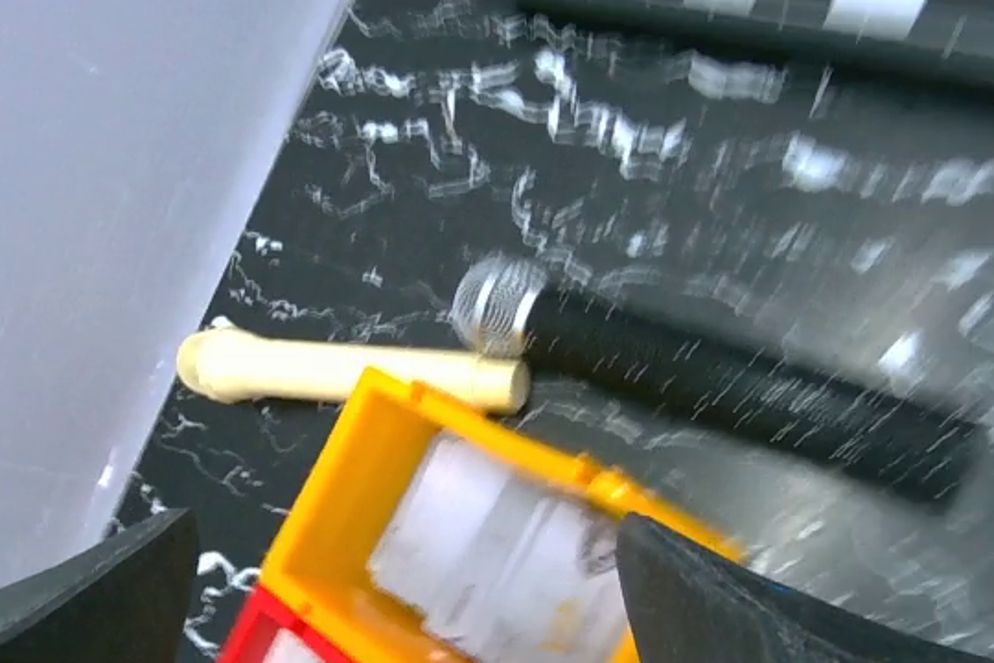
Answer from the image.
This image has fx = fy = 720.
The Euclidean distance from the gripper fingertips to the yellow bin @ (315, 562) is 22.2 centimeters.
